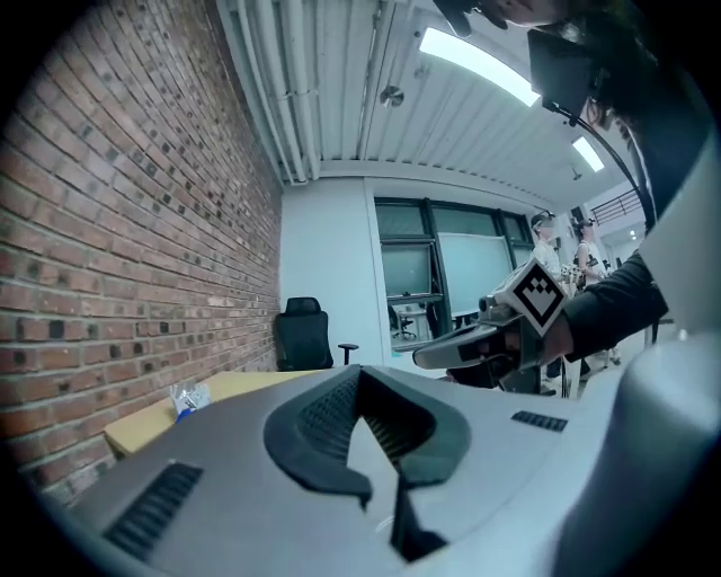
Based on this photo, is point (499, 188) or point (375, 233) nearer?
point (375, 233)

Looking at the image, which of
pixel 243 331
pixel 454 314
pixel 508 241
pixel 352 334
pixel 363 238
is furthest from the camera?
pixel 508 241

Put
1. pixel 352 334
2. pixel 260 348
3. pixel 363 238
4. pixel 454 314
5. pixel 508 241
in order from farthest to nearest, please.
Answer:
pixel 508 241, pixel 454 314, pixel 363 238, pixel 352 334, pixel 260 348

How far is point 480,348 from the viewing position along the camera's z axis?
159 millimetres

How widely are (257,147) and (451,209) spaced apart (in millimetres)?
2905

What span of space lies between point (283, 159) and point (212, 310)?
5.102 feet

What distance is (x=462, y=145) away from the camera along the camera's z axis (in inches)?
66.39

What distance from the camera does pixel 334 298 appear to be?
5.864 ft

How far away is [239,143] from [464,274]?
3026 millimetres

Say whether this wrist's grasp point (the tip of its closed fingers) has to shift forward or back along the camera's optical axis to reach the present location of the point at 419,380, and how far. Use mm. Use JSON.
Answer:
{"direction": "back", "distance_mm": 27}

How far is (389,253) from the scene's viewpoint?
2.351 metres

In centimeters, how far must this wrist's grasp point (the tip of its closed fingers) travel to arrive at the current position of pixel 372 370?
1.2

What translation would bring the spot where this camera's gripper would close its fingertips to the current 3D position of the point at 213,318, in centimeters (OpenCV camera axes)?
(-72.4, 11.2, 57.5)

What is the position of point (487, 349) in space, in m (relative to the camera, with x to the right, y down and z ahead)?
(0.144, 0.073, 0.157)

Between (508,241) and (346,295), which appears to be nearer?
(346,295)

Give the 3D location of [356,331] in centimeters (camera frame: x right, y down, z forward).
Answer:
(-1.9, 49.7, 175.9)

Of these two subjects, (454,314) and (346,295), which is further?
(454,314)

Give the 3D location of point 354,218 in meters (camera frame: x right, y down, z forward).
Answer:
(-0.049, -0.805, 1.964)

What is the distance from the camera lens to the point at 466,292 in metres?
2.346

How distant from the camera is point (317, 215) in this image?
1908 mm

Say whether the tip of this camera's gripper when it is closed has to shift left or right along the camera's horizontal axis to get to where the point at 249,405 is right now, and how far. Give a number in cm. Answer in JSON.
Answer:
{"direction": "left", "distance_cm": 5.5}

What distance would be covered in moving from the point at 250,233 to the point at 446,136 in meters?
2.438

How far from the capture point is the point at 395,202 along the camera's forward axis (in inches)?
96.51

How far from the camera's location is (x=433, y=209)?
2.543 m

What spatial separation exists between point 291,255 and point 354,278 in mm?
749

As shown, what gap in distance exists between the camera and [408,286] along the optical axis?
2335 mm

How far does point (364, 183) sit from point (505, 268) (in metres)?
2.843
